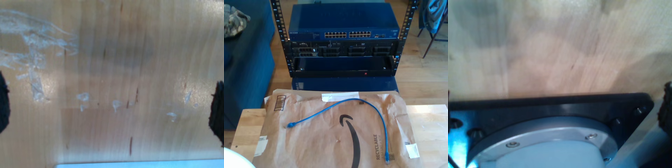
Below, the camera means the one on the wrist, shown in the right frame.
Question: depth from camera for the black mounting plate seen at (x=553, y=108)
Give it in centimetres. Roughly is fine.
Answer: 13cm

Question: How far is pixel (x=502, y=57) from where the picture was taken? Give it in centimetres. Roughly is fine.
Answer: 10cm

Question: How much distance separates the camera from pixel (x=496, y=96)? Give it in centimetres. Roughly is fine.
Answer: 12cm

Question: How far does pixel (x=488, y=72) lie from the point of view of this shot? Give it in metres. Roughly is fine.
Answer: 0.11m

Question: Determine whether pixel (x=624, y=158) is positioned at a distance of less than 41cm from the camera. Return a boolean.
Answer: True

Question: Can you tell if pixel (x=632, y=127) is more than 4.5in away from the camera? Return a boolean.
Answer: True

